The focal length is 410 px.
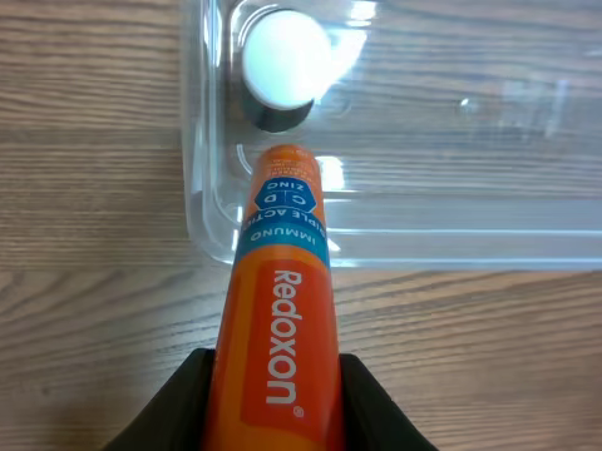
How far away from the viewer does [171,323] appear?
274 mm

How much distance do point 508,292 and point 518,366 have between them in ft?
0.224

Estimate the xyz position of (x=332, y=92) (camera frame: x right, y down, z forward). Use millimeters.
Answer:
(19, -80, 246)

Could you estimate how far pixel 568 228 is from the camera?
297mm

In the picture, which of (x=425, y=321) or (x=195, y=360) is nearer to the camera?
(x=195, y=360)

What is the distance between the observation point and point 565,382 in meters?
0.340

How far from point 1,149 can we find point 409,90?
0.245 m

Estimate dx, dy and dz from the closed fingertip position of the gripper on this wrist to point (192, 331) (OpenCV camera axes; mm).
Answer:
(-68, 40, 183)

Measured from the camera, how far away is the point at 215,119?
240 millimetres

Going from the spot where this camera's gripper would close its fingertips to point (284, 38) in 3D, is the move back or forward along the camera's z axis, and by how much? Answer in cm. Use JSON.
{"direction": "forward", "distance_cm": 3.1}

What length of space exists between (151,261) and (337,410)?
21.1 centimetres

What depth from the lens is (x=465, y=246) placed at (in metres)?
0.290

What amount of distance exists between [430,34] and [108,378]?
0.310 meters

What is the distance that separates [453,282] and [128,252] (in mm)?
224

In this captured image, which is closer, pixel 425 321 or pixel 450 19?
pixel 450 19

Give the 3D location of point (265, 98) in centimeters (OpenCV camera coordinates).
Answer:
(-1.2, -4.2, 13.3)

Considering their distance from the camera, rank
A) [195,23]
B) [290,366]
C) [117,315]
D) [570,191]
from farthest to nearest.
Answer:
[570,191], [117,315], [195,23], [290,366]

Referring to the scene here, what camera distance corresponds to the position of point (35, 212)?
0.239 metres

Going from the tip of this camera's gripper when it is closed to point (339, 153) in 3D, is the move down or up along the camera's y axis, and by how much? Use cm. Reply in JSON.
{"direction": "up", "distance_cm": 7.9}

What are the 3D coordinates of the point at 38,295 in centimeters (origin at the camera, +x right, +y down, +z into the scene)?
(-17.3, 4.6, 25.4)

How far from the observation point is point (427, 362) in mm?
315

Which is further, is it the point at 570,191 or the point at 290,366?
the point at 570,191

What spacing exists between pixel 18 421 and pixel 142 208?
0.620 feet

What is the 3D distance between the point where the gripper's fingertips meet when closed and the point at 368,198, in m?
0.188

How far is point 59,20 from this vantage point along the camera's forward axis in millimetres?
212

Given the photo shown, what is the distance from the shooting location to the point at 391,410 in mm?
68

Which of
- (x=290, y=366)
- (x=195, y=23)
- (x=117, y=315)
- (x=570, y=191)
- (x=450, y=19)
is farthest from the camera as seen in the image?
(x=570, y=191)
